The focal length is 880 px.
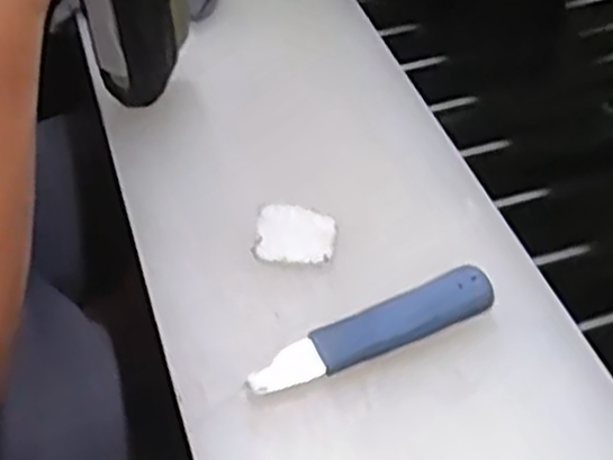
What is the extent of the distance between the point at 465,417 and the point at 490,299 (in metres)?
0.080

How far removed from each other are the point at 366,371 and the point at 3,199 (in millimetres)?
225

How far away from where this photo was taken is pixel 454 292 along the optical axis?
53.5cm

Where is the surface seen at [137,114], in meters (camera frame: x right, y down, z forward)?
(-0.141, -0.097, 0.737)

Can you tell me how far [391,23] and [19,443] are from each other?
1.711 feet

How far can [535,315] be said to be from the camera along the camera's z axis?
21.24 inches

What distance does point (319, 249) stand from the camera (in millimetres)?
582

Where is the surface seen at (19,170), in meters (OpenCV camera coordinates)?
(-0.149, -0.031, 0.459)

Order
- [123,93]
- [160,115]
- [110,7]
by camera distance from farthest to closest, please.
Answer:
1. [160,115]
2. [123,93]
3. [110,7]

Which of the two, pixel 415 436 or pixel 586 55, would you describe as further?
pixel 586 55

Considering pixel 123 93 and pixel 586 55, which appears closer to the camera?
pixel 123 93

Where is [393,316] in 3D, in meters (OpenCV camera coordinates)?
(0.052, 0.052, 0.529)

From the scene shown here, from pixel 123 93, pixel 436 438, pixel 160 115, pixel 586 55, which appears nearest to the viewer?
pixel 436 438

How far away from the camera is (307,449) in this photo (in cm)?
49.3

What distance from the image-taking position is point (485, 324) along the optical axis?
0.533m

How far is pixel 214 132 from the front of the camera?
0.757 meters

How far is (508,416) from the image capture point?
494 mm

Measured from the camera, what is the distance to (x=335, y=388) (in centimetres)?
51.4

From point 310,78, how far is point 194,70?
102mm

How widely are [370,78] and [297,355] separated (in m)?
0.284

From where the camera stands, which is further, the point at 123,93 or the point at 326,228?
the point at 123,93

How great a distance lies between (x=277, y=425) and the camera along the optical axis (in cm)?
50.2
